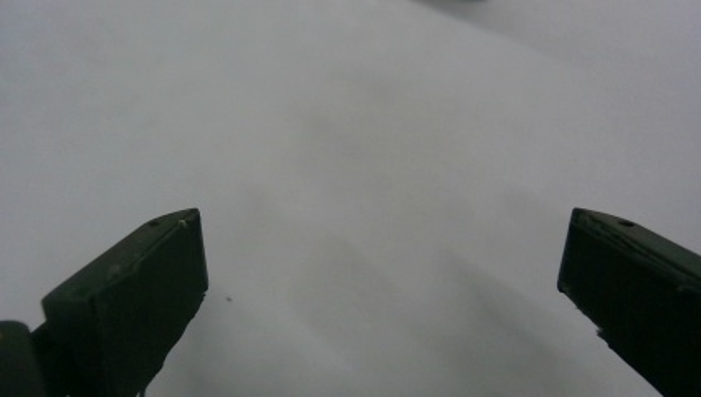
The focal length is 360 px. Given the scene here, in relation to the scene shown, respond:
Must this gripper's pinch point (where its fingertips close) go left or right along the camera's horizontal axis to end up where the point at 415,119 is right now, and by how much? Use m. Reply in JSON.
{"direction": "right", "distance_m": 0.019}

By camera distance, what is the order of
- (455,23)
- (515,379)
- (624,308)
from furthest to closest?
1. (455,23)
2. (515,379)
3. (624,308)

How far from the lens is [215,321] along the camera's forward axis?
0.389ft

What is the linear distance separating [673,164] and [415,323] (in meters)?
0.12

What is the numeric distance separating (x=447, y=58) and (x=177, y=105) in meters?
0.12

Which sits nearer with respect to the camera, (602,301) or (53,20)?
(602,301)

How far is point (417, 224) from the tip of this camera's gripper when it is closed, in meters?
0.03

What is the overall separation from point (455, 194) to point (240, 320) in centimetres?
8.8

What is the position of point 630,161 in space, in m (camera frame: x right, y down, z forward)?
(0.110, -0.014, 0.140)

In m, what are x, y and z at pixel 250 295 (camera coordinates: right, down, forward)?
(-0.034, 0.033, 0.122)

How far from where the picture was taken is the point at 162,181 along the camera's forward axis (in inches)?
5.62

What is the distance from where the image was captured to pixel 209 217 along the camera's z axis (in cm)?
13.5

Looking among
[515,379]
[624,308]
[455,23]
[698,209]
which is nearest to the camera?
[624,308]

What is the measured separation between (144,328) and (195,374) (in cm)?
5.7

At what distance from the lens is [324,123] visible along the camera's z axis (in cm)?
15.2

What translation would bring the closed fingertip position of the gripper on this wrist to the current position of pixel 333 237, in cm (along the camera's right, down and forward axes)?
(-1.5, 0.8, 1.8)

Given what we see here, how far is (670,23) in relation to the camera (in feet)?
0.56

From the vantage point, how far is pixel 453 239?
128 mm

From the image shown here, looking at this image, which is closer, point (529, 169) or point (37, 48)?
point (529, 169)

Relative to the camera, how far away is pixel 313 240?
0.426 ft

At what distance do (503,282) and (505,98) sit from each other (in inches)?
3.18

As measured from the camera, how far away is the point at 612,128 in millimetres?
146

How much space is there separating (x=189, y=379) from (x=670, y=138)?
0.20 metres

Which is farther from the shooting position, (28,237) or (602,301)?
(28,237)

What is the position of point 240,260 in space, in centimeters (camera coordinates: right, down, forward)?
(-3.9, 2.2, 12.7)

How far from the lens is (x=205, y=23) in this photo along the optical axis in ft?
0.60

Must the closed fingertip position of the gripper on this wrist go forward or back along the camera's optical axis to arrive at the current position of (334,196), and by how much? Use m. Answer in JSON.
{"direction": "forward", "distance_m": 0.025}
